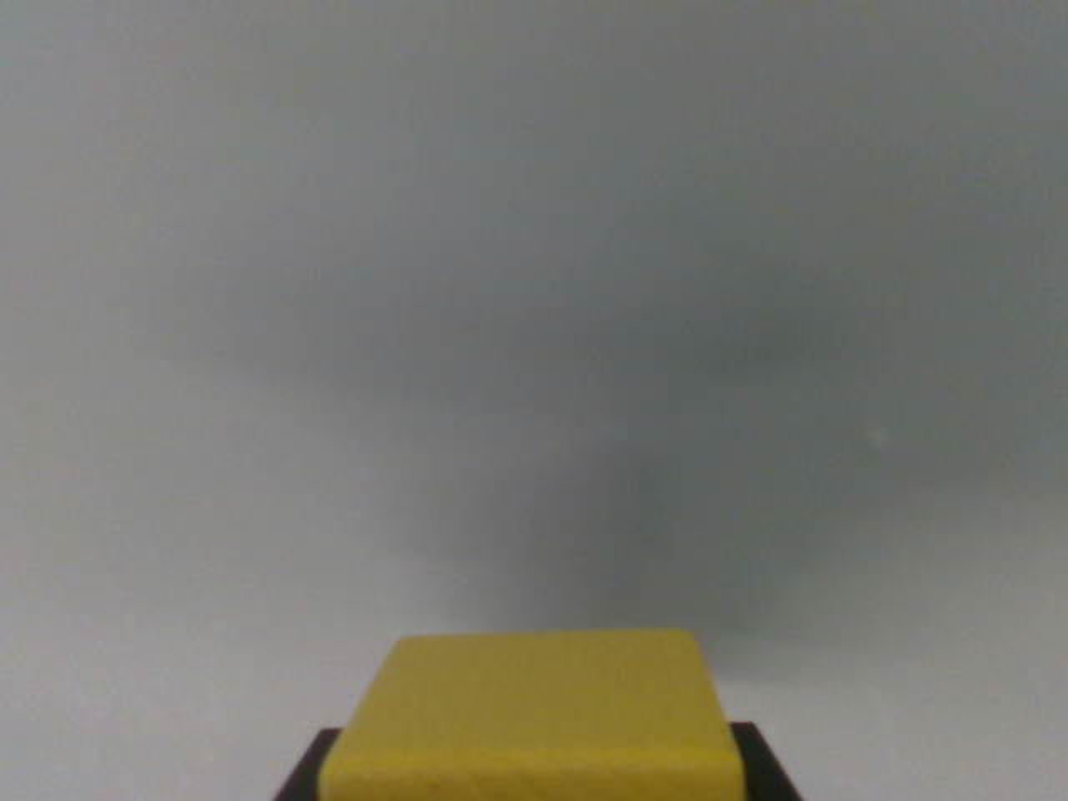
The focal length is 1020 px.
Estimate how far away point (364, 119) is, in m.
0.188
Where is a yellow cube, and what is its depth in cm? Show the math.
Pixel: (558, 716)
Edge pixels: (356, 715), (723, 715)
Size in the image = 723 - 356 = 367 px
Actual size ≈ 4.3 cm
Distance from the camera = focal length * actual size / size in the image = 1020 * 4.3 / 367 = 12.0 cm
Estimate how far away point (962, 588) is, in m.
0.190
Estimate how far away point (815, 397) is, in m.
0.188
